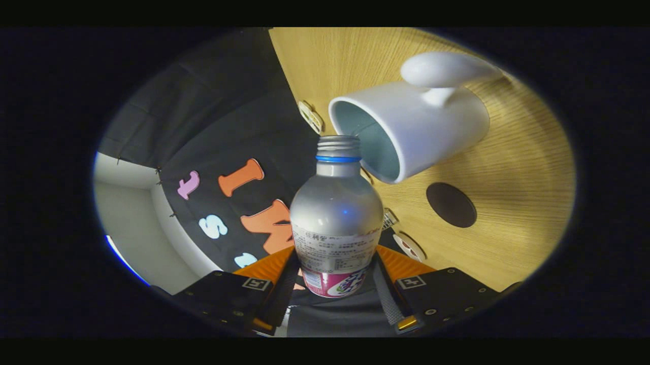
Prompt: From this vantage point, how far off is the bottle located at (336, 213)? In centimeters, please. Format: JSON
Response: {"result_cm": 9.2}

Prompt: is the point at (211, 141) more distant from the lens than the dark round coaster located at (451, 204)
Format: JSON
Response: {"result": true}

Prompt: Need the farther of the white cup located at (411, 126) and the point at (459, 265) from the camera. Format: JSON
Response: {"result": "point at (459, 265)"}

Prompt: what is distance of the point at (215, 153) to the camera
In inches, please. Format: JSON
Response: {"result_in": 29.6}

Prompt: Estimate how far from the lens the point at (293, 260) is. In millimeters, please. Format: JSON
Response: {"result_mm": 125}

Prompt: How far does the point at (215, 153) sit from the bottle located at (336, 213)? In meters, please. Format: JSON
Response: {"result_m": 0.949}

